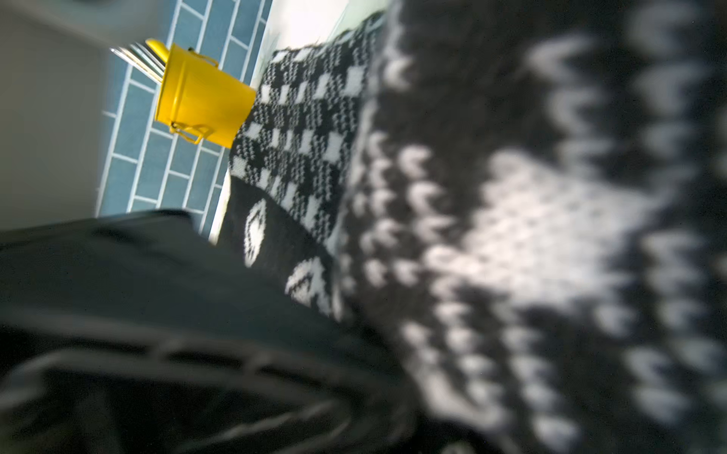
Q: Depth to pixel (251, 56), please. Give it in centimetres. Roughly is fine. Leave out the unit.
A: 51
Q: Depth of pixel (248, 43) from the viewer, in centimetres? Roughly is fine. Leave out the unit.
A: 50
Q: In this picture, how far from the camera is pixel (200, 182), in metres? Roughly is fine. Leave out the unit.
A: 0.54
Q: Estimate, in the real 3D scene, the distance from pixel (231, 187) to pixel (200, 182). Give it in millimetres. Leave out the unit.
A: 365
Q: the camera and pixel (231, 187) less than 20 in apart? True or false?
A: true
